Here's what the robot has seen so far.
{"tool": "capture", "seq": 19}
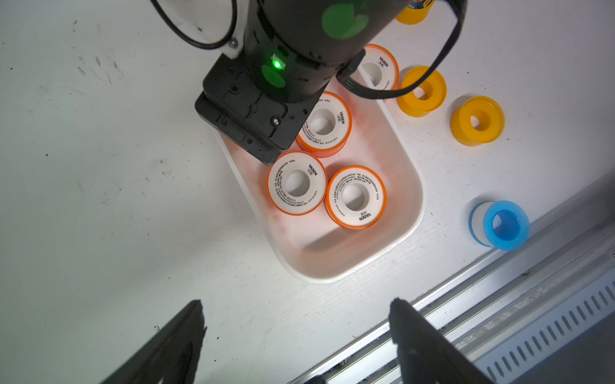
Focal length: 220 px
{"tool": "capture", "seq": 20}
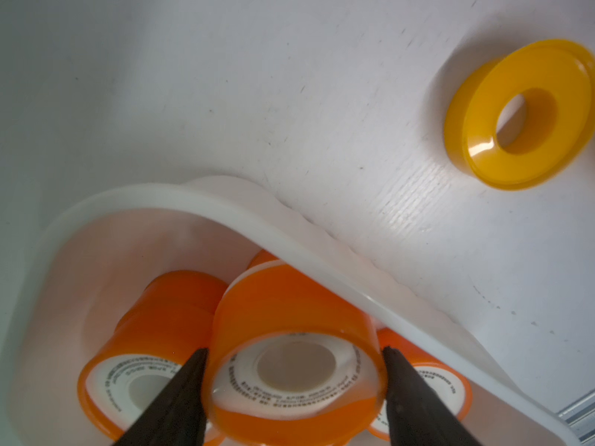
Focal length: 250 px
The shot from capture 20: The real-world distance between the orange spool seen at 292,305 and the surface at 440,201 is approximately 4 inches.
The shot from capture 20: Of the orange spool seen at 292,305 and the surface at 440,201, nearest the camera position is the orange spool seen at 292,305.
